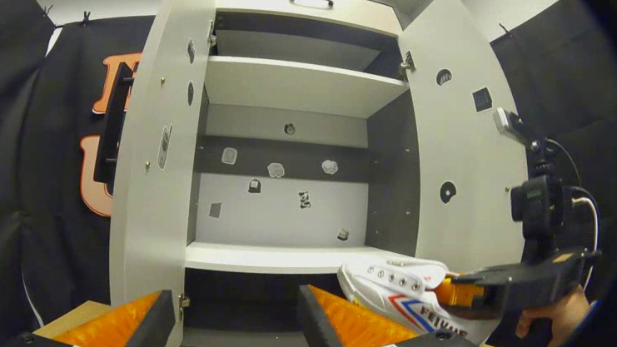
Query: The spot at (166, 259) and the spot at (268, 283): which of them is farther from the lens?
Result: The spot at (268, 283).
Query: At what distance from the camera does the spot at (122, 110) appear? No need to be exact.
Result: 207 mm.
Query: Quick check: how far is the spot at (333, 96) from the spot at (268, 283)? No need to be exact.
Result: 580 mm.
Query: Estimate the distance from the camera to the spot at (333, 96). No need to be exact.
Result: 650 mm.
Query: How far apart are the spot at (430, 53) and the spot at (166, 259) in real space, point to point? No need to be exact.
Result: 626 mm.
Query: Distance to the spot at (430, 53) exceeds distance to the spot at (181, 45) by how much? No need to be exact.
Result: 202 mm.
